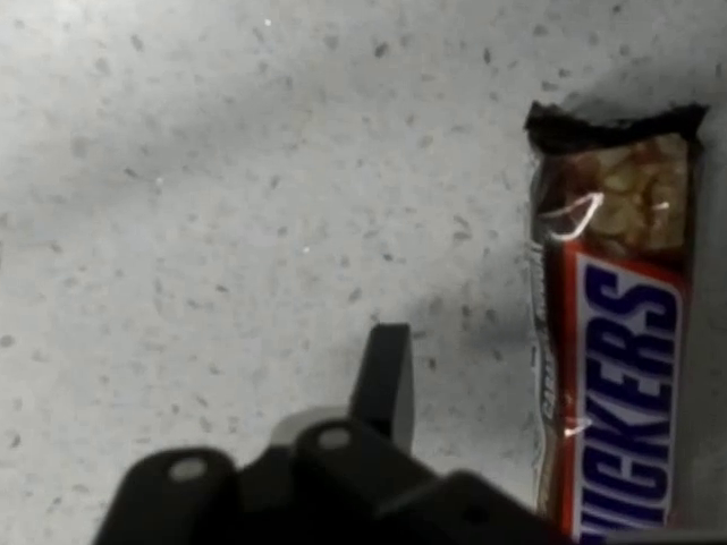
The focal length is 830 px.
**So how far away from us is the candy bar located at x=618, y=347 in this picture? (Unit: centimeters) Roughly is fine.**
15

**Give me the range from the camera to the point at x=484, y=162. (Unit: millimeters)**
166

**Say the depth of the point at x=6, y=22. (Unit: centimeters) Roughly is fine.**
17

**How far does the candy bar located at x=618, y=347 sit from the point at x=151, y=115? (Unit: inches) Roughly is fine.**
4

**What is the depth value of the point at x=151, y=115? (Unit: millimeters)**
170

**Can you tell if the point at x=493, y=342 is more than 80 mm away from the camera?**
yes

